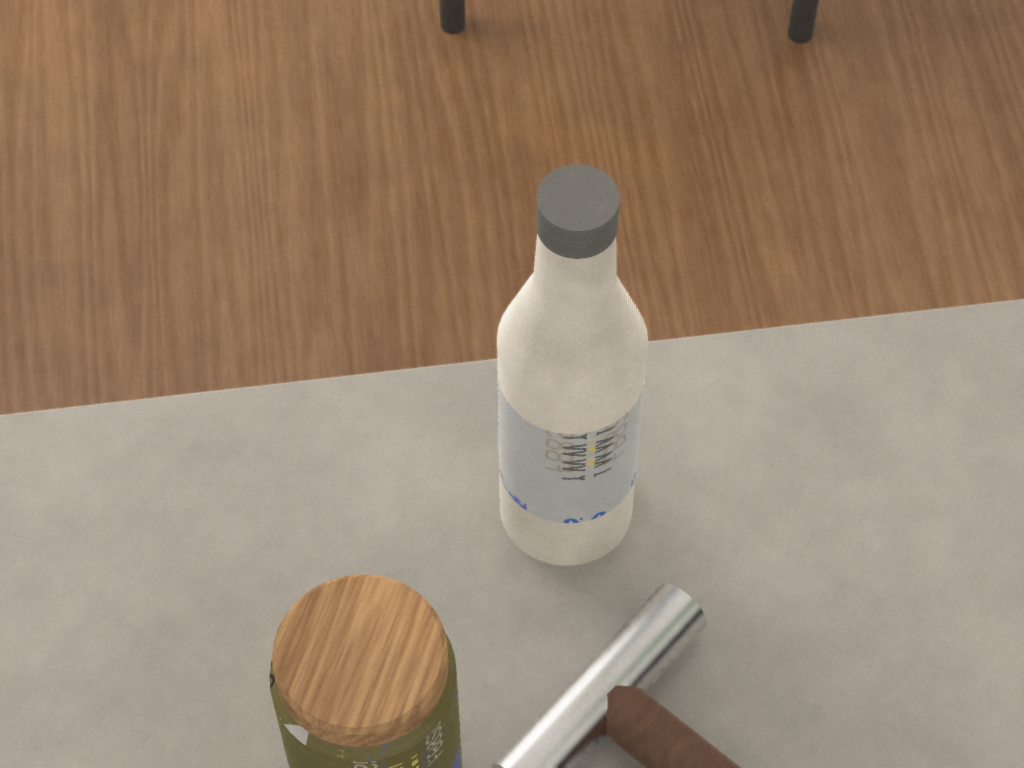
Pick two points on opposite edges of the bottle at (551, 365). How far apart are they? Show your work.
True span ≈ 5.8 cm
Edge pixels: (498, 365), (645, 365)
Span in the image = 645 - 498 = 147 px
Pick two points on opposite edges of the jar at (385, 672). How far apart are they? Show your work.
True span ≈ 6.8 cm
Edge pixels: (270, 679), (455, 668)
Span in the image = sqrt((455 - 270)^2 + (679 - 668)^2) = 185 px
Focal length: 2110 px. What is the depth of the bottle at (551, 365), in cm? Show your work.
Distance from the camera = focal length * true span / span in the image = 2110 * 5.8 / 147 = 83.3 cm
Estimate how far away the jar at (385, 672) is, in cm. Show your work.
Distance from the camera = focal length * true span / span in the image = 2110 * 6.8 / 185 = 77.6 cm
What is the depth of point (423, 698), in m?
0.748
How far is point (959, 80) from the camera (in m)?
2.270
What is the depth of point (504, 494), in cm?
92.1
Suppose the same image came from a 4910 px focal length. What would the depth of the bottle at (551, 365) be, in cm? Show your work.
Distance from the camera = focal length * true span / span in the image = 4910 * 5.8 / 147 = 193.7 cm
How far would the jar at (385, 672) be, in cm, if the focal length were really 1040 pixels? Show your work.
Distance from the camera = focal length * true span / span in the image = 1040 * 6.8 / 185 = 38.2 cm
